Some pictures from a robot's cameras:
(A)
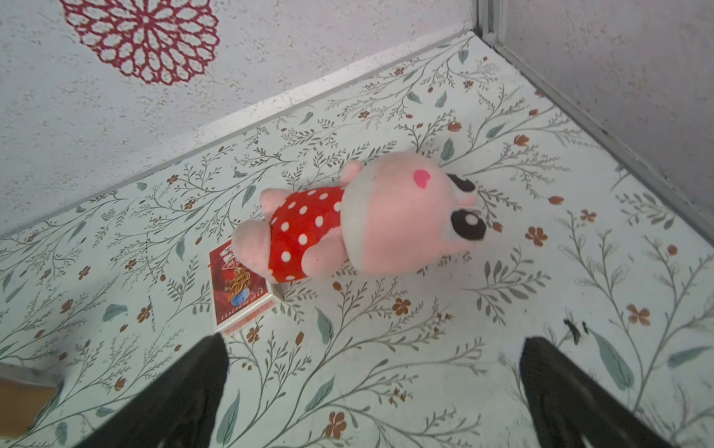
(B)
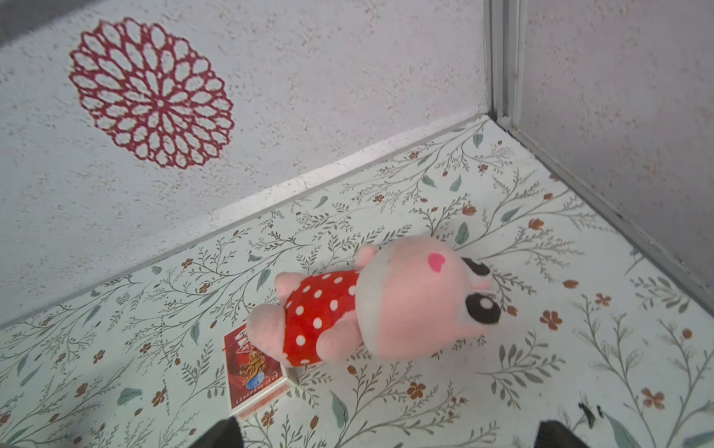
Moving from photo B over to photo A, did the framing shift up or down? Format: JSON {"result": "down"}
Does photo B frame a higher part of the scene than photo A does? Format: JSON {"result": "yes"}
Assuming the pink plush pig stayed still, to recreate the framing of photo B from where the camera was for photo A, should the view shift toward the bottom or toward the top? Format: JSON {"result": "toward the top"}
